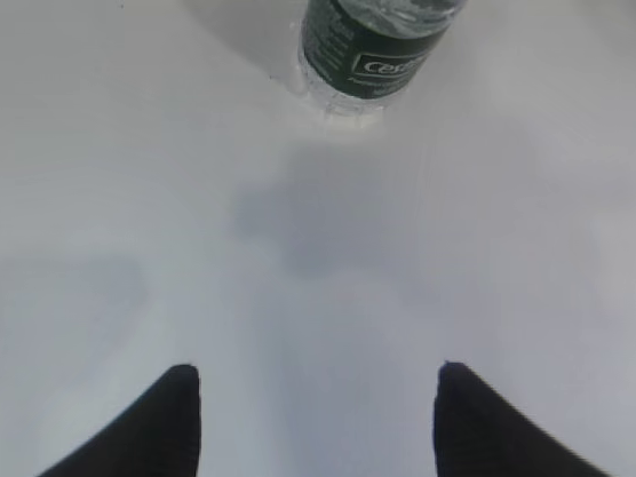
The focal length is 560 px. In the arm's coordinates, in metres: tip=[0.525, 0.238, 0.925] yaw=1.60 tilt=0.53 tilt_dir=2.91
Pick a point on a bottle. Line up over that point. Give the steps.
Bottle: at (365, 48)
Spot straight below the gripper: (269, 370)
Gap right in the image ≈ 0.025 m
Gap up in the image ≈ 0.113 m
Image right, in the arm's axes = (cos(yaw), sin(yaw)) = (cos(1.60), sin(1.60)) = (-0.029, 1.000)
Image up, in the arm's axes = (-sin(yaw), cos(yaw)) = (-1.000, -0.029)
Move = gap right · image right + gap up · image up = 0.025 · (-0.029, 1.000) + 0.113 · (-1.000, -0.029) = (-0.114, 0.022) m
Target = tip + move = (0.525, 0.238) + (-0.114, 0.022) = (0.411, 0.260) m
Length of the move = √((-0.114)² + 0.022²) = 0.116 m
Lined up to begin with (within 0.02 m)? 0.116 ≥ 0.02, so no
